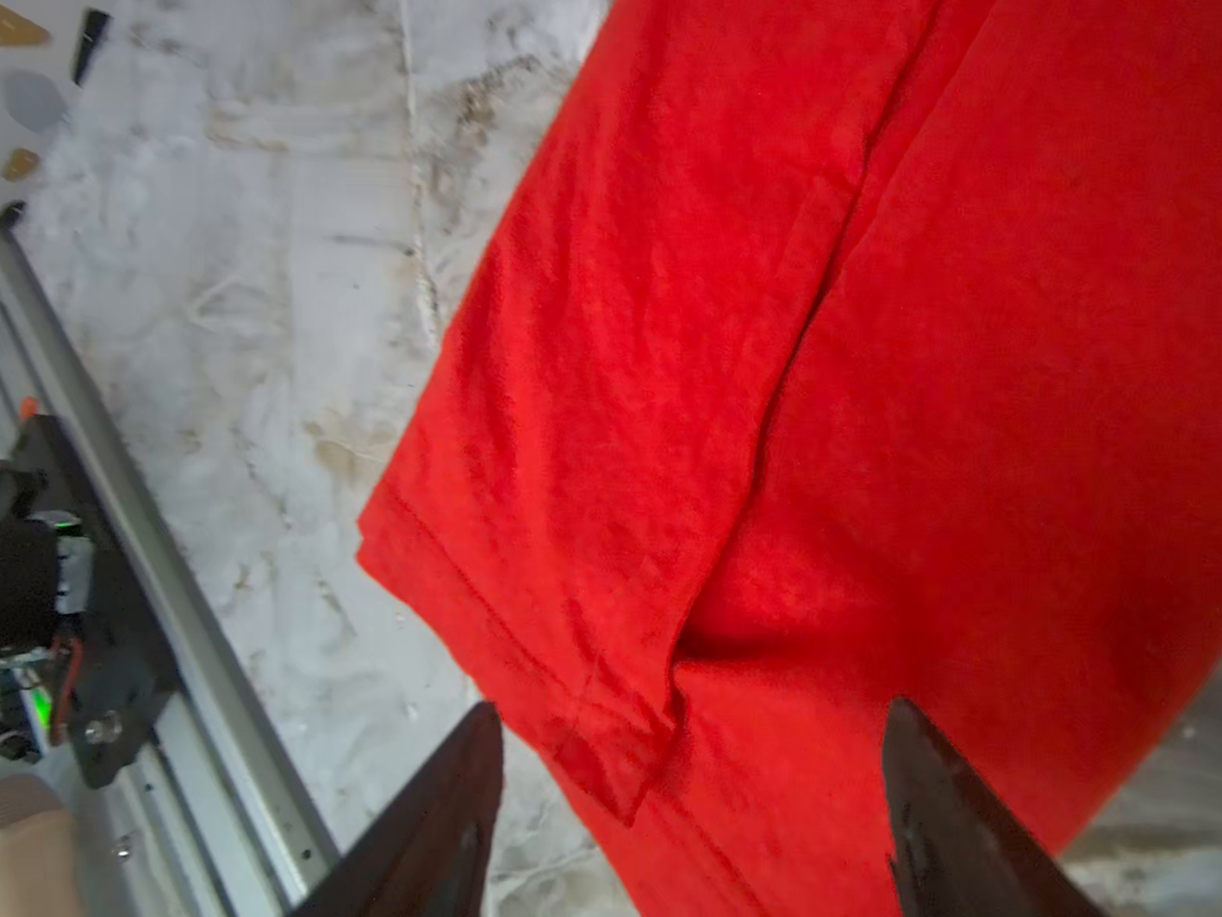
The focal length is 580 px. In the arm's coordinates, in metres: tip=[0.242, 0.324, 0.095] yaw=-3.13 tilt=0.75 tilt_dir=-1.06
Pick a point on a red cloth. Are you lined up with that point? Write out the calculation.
Red cloth: at (1018, 212)
Where the gripper would land if lowered straight down: (795, 637)
Offset right in the image ≈ 0.064 m
Offset up in the image ≈ 0.104 m
Image right, in the arm's axes = (cos(yaw), sin(yaw)) = (cos(-3.13), sin(-3.13)) = (-1.000, -0.012)
Image up, in the arm's axes = (-sin(yaw), cos(yaw)) = (0.012, -1.000)
Move = offset right × image right + offset up × image up = 0.064 × (-1.000, -0.012) + 0.104 × (0.012, -1.000) = (-0.063, -0.105) m
New position = tip + move = (0.242, 0.324) + (-0.063, -0.105) = (0.179, 0.219) m
Length of the move = √((-0.063)² + (-0.105)²) = 0.122 m
Lined up (within 0.02 m)? 0.122 ≥ 0.02, so no
